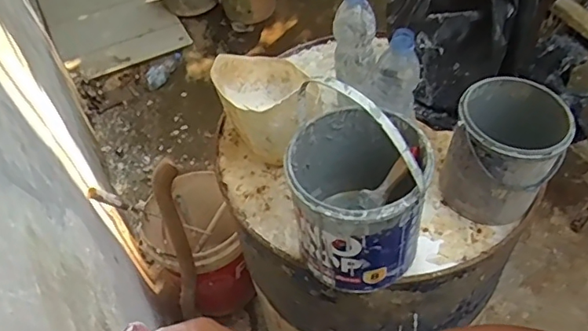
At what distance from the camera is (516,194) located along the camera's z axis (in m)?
0.76

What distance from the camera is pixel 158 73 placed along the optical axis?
104.89 inches

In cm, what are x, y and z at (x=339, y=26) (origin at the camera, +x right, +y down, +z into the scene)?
(7.5, -22.7, 86.7)

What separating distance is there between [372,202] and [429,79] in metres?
0.33

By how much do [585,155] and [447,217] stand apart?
127.0 cm

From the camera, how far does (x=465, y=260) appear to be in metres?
0.79

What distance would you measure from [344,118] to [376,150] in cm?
8.2

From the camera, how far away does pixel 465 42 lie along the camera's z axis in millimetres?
914

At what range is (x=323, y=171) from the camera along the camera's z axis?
801mm

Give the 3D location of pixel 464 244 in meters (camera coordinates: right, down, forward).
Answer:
(0.263, 0.122, 0.804)

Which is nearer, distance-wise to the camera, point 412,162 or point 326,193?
point 412,162

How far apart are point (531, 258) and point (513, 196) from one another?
130.1cm

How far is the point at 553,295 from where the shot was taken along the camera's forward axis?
169.5 cm

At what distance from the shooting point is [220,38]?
2.89 metres

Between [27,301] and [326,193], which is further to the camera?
[326,193]

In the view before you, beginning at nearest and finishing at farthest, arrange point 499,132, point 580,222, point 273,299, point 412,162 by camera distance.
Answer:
point 412,162
point 499,132
point 273,299
point 580,222

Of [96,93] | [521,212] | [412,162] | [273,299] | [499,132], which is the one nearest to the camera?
[412,162]

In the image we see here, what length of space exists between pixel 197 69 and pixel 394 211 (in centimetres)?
225.8

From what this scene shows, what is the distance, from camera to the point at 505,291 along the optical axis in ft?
5.71

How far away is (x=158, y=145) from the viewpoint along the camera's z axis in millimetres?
2387

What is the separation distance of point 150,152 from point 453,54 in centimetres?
169.7

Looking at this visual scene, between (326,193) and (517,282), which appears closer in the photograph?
(326,193)

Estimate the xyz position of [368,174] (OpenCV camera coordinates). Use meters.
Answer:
(0.116, 0.015, 0.815)
